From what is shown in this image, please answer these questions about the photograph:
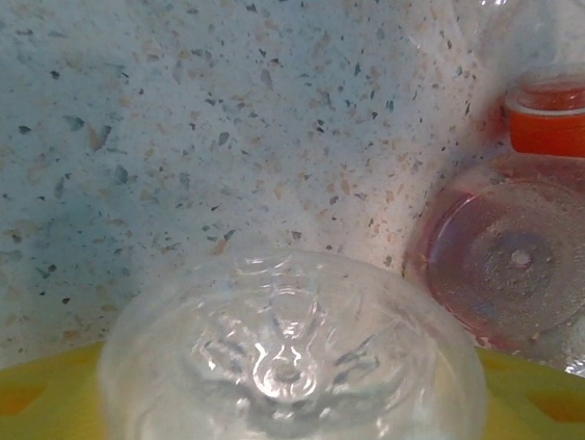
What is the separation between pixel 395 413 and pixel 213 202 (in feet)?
0.208

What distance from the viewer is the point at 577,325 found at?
9.8cm

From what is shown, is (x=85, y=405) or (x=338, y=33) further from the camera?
(x=338, y=33)

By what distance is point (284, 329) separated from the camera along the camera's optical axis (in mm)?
78

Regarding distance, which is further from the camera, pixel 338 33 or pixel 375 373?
pixel 338 33

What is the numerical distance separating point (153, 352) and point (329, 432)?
0.035m

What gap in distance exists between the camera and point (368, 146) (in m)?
0.125

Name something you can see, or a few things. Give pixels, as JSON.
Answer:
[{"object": "clear bottle", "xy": [290, 374]}]

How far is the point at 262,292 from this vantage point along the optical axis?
3.32 inches

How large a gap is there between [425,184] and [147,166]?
93 mm

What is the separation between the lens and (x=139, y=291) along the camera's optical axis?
0.099m

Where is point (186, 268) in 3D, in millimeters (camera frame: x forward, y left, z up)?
(104, 27, -13)

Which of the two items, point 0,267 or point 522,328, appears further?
point 522,328

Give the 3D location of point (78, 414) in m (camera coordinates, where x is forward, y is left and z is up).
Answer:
(0.068, 0.037, -0.033)

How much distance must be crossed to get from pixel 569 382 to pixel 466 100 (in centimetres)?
10.0

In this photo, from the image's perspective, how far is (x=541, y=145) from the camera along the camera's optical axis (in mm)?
134

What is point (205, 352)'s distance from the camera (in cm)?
7.5

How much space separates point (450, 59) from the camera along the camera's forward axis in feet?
0.440
